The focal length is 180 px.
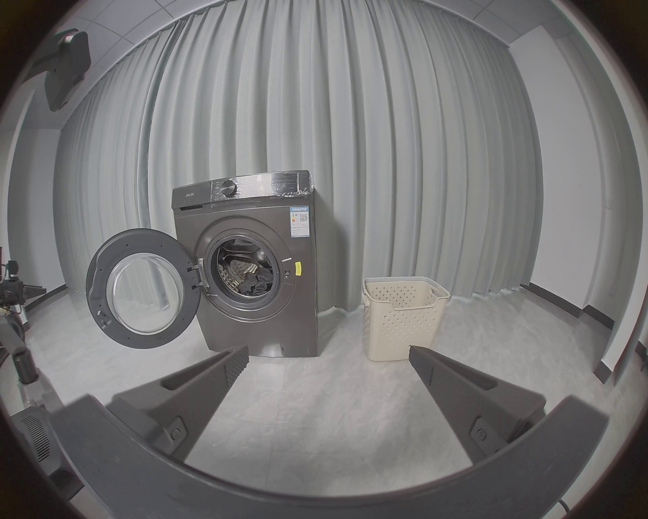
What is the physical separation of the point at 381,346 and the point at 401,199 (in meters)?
0.844

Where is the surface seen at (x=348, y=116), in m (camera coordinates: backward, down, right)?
(-0.850, -0.837, 0.140)

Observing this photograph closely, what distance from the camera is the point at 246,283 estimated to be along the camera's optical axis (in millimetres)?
829

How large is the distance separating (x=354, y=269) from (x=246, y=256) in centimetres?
67.6

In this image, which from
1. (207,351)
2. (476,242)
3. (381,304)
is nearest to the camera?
(381,304)

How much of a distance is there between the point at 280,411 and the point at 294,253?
0.612m

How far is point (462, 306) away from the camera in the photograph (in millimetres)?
1148

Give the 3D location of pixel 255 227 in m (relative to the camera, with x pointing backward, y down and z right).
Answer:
(-0.623, -0.119, -0.256)

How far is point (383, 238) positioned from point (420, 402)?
0.891m

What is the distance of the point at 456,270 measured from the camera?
1.128 metres

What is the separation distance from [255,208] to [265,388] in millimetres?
732

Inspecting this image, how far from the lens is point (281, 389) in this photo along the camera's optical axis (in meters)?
0.626

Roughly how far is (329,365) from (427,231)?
1003mm

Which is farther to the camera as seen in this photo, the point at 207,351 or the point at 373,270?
the point at 373,270

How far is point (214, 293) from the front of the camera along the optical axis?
0.696m

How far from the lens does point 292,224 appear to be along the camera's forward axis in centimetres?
61.9

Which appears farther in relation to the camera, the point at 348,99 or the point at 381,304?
the point at 348,99

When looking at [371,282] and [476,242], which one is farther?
[476,242]

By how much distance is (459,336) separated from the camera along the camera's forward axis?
0.836m

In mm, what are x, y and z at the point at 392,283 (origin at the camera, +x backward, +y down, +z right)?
(-894, 130, 362)

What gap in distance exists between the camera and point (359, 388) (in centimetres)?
62.6

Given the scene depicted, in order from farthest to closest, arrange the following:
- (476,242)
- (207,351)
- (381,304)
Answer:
(476,242)
(207,351)
(381,304)

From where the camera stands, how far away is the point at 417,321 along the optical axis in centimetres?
68.3
